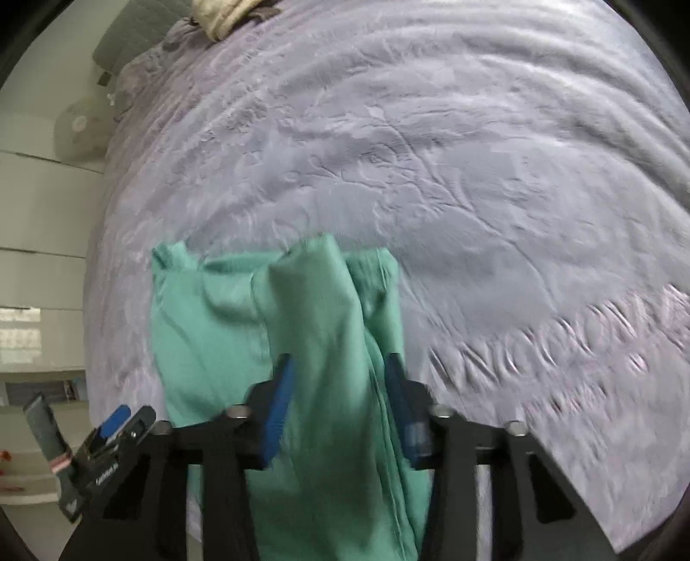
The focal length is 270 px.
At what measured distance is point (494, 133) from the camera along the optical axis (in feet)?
0.397

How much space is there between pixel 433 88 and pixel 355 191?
0.322 ft

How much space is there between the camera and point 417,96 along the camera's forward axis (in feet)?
0.462

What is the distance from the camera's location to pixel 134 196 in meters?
0.358

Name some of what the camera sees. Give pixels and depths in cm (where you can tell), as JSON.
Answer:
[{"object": "grey plush bedspread", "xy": [474, 173], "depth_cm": 13.0}, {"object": "soft green cotton garment", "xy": [241, 311]}]

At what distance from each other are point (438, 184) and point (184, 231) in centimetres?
25.2

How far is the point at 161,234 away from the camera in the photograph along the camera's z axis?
27.8 centimetres

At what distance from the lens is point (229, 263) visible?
198mm

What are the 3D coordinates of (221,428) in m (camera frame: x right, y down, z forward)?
(-0.035, 0.040, 0.065)

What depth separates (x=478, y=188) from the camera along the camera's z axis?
130mm

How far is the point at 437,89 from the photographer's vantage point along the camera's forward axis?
0.134m

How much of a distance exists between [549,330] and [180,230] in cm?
33.5

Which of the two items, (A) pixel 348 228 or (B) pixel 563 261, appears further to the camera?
(A) pixel 348 228

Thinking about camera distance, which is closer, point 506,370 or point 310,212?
point 506,370

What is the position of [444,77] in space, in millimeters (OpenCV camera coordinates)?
(74, -152, 130)

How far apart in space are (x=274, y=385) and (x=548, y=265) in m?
0.145

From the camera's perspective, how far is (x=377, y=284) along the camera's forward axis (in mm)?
143
